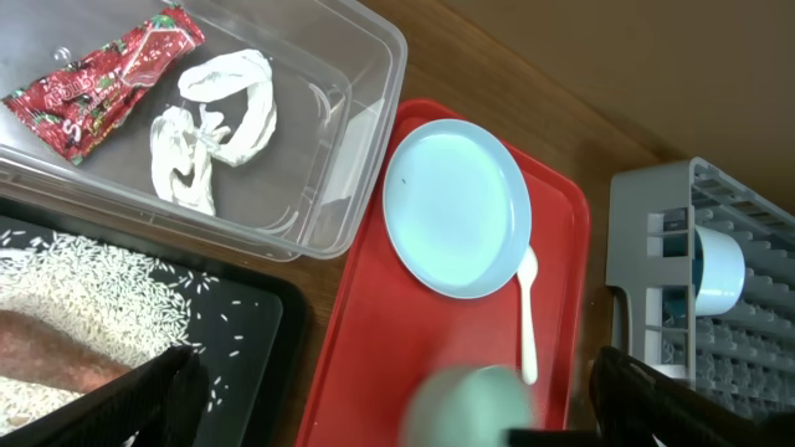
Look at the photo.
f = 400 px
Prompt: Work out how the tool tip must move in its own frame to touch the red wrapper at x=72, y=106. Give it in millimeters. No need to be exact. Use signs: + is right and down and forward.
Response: -223, -25, 210

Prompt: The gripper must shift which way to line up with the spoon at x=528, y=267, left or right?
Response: right

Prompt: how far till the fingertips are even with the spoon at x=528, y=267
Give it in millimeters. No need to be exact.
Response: 321

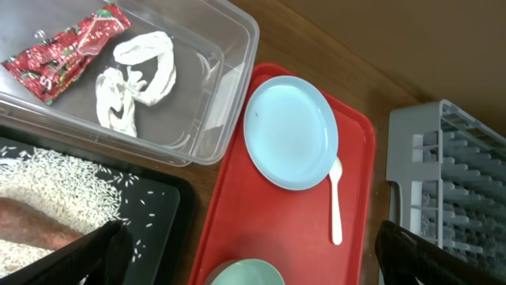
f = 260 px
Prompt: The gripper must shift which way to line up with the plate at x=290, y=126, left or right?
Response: right

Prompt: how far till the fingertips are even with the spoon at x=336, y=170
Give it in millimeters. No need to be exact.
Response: 321

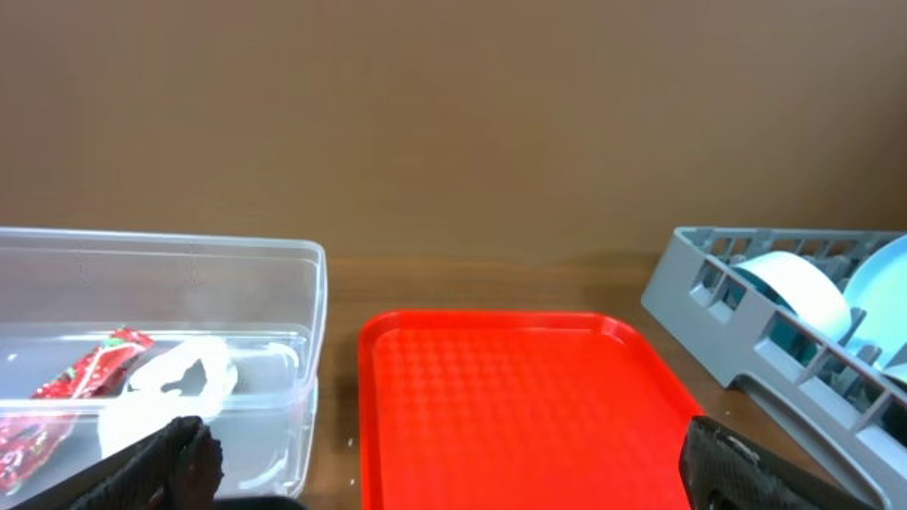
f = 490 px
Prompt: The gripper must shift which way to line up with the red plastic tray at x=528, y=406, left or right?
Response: right

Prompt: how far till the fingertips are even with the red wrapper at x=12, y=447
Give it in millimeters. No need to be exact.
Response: 155

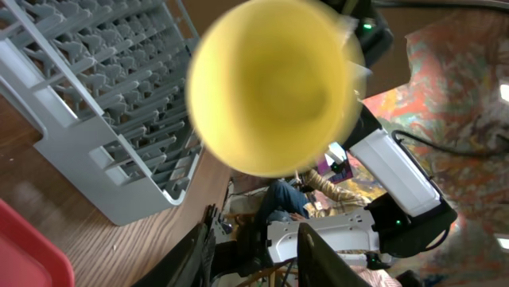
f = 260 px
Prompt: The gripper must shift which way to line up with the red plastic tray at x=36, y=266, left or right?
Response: left

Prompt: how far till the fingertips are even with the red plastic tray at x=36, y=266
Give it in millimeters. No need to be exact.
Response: 111

